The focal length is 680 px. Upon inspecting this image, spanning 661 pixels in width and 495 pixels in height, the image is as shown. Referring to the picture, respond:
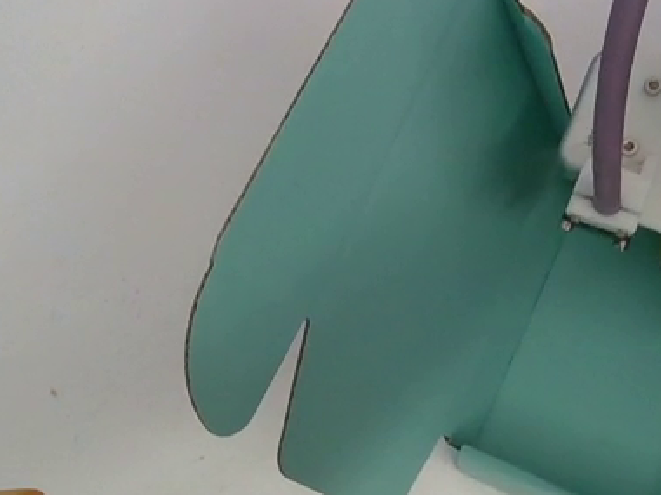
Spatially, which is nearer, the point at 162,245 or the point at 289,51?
the point at 162,245

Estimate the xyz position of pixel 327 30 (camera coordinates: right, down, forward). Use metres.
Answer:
(-0.001, -0.119, 0.379)

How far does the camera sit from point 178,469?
0.296 meters

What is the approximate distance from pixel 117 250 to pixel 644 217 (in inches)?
9.60

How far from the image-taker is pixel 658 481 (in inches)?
10.72

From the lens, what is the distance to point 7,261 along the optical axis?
0.339m

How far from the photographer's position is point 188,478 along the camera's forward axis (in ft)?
0.964

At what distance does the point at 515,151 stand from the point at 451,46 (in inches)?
2.50

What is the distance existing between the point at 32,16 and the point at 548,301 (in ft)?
1.053

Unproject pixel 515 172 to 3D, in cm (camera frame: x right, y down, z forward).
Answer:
(6.5, -2.6, 23.6)

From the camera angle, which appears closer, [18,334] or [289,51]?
[18,334]

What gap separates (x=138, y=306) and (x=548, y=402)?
0.632 ft

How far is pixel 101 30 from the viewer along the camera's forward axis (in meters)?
0.389

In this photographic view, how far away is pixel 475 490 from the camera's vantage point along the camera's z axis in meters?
0.283

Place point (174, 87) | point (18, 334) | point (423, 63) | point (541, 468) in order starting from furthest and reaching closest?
point (174, 87) > point (18, 334) > point (541, 468) > point (423, 63)

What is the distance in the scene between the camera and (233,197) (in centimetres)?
34.4

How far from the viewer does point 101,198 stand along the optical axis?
349mm

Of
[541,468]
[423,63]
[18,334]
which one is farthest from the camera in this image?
[18,334]

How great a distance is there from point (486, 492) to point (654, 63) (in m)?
0.185

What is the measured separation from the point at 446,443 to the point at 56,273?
7.89 inches

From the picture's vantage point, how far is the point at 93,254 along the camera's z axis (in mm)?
338

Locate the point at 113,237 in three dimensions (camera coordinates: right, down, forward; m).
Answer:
(-0.105, -0.005, 0.340)

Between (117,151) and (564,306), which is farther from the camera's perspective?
(117,151)
